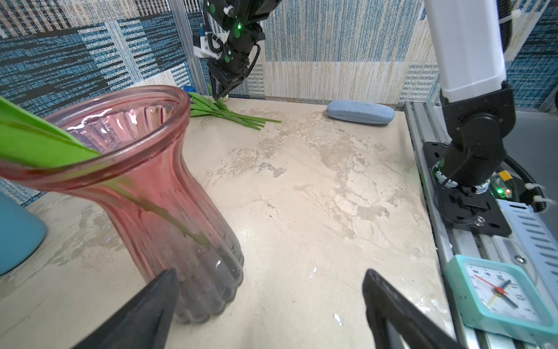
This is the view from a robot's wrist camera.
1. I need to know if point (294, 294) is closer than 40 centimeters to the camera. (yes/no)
Yes
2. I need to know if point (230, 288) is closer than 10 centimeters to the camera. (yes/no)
No
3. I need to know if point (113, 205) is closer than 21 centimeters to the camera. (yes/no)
Yes
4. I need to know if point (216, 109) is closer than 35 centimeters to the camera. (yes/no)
No
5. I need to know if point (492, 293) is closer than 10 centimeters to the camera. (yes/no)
No
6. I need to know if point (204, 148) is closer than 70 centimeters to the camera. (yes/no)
Yes
